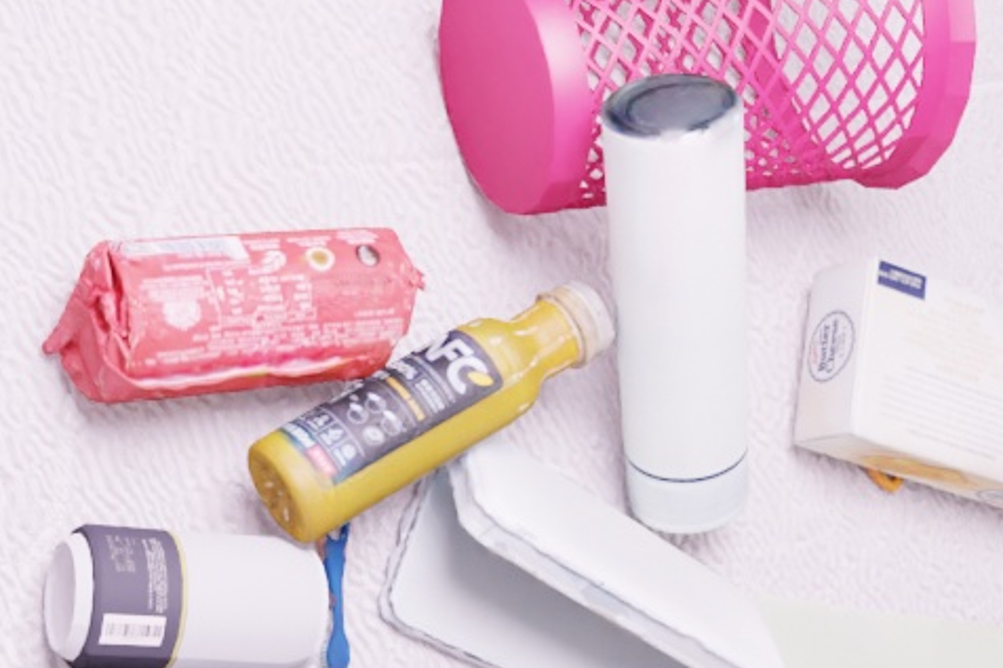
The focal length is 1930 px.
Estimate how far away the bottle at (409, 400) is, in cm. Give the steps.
Opposite edges: (264, 506), (601, 296)
True size parallel to the image plane ≈ 18.7 cm
Size in the image = √((601 - 264)² + (506 - 296)²) = 397 px
Depth = focal length × true size / size in the image = 1930 × 18.7 / 397 = 90.9 cm
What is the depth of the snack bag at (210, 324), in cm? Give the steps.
Opposite edges: (56, 324), (415, 302)
True size parallel to the image plane ≈ 16.6 cm
Size in the image = √((415 - 56)² + (324 - 302)²) = 360 px
Depth = focal length × true size / size in the image = 1930 × 16.6 / 360 = 89.0 cm
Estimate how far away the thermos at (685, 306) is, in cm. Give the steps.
Opposite edges: (674, 73), (679, 535)
True size parallel to the image plane ≈ 22.7 cm
Size in the image = √((679 - 674)² + (535 - 73)²) = 462 px
Depth = focal length × true size / size in the image = 1930 × 22.7 / 462 = 94.8 cm
